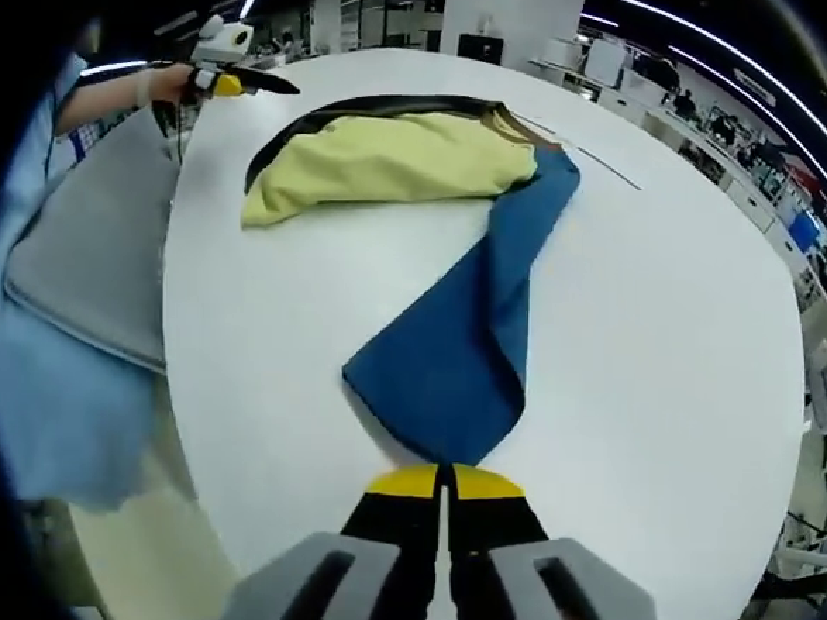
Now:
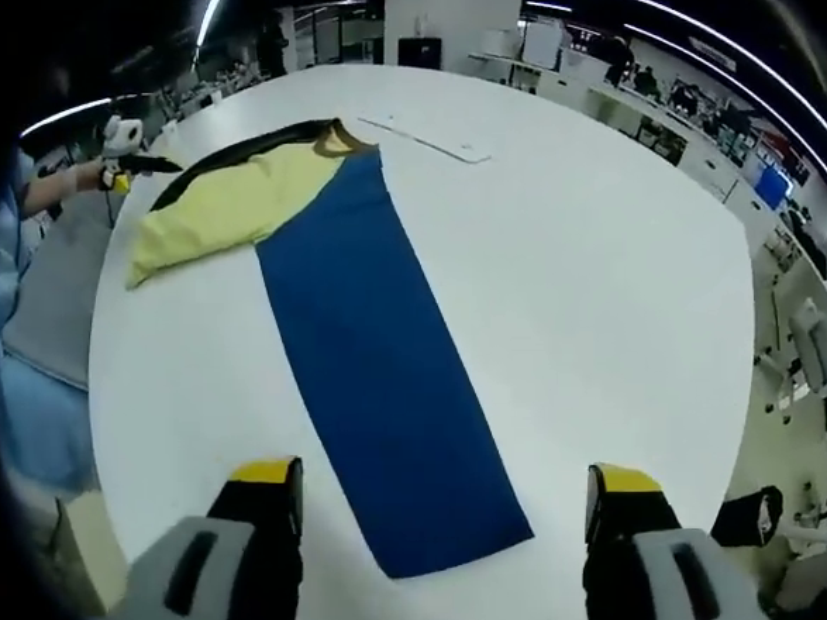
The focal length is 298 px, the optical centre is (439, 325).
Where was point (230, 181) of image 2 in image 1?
[397, 132]
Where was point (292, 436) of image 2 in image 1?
[633, 431]
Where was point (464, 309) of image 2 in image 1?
[695, 323]
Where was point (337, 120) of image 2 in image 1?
[499, 104]
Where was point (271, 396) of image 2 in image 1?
[605, 394]
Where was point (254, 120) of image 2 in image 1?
[359, 82]
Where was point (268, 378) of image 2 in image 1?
[595, 374]
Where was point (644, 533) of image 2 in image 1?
on the gripper
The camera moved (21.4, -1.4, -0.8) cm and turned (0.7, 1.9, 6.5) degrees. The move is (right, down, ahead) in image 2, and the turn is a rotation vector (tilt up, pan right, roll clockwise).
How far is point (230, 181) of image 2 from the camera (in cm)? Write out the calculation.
Same point in image 1: (397, 132)
Lens distortion: too large to triangulate
Depth by eye ≈ 31.8 cm
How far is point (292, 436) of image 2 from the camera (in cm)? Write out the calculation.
Same point in image 1: (633, 431)
Lens distortion: too large to triangulate
Depth by eye ≈ 15.9 cm
